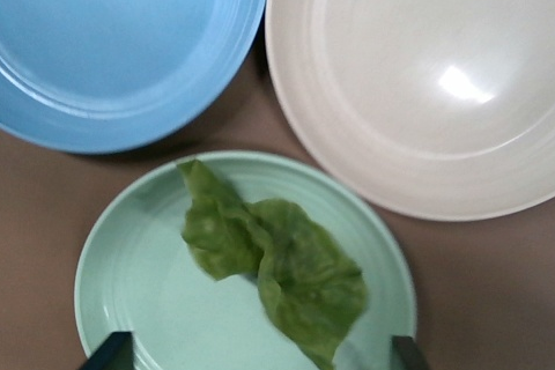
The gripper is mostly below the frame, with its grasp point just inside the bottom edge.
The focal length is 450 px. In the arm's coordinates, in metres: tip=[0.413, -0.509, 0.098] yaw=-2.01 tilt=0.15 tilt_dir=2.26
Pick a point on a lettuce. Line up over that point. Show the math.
Lettuce: at (312, 290)
Going straight down, the gripper lands at: (280, 277)
Gap right in the picture ≈ 0.017 m
Gap up in the picture ≈ -0.008 m
Picture right, in the arm's axes = (cos(yaw), sin(yaw)) = (cos(-2.01), sin(-2.01)) = (-0.425, -0.905)
Picture up, in the arm's axes = (-sin(yaw), cos(yaw)) = (0.905, -0.425)
Move = gap right * picture right + gap up * picture up = 0.017 * (-0.425, -0.905) + (-0.008) * (0.905, -0.425) = (-0.014, -0.012) m
Goal = tip + move = (0.413, -0.509) + (-0.014, -0.012) = (0.399, -0.521) m
Length of the move = sqrt((-0.014)^2 + (-0.012)^2) = 0.018 m
Lined up before the move (within 0.02 m)? 0.018 < 0.02, so yes
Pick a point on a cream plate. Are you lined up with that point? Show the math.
Cream plate: at (464, 53)
Going straight down, the gripper lands at: (280, 277)
Gap right in the picture ≈ 0.090 m
Gap up in the picture ≈ 0.111 m
Picture right, in the arm's axes = (cos(yaw), sin(yaw)) = (cos(-2.01), sin(-2.01)) = (-0.425, -0.905)
Picture up, in the arm's axes = (-sin(yaw), cos(yaw)) = (0.905, -0.425)
Move = gap right * picture right + gap up * picture up = 0.090 * (-0.425, -0.905) + 0.111 * (0.905, -0.425) = (0.062, -0.129) m
Goal = tip + move = (0.413, -0.509) + (0.062, -0.129) = (0.475, -0.638) m
Length of the move = sqrt(0.062^2 + (-0.129)^2) = 0.143 m
Lined up (within 0.02 m)? 0.143 >= 0.02, so no
